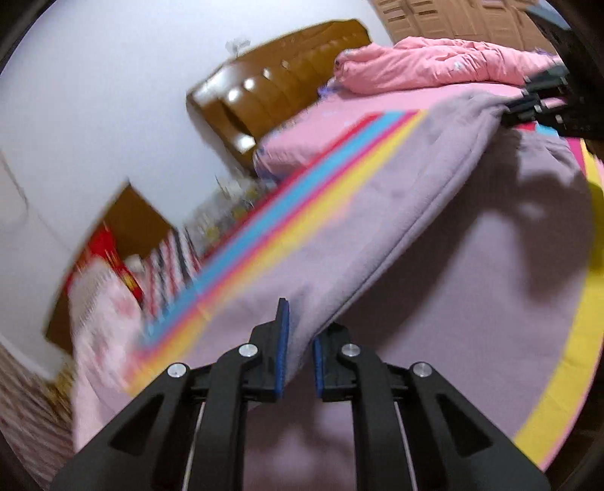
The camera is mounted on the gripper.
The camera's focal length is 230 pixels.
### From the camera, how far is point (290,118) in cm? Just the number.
138.2

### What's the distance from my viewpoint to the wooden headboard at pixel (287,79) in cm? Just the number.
128.5

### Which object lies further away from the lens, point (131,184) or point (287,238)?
point (131,184)

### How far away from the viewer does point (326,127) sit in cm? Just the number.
94.0

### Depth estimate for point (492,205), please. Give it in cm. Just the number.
19.5

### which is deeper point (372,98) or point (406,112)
point (372,98)

